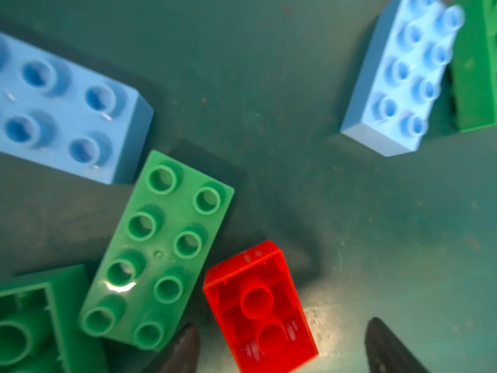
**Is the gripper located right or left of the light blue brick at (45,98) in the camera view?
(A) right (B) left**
(A)

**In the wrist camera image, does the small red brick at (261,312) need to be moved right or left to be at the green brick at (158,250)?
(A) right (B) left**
(B)

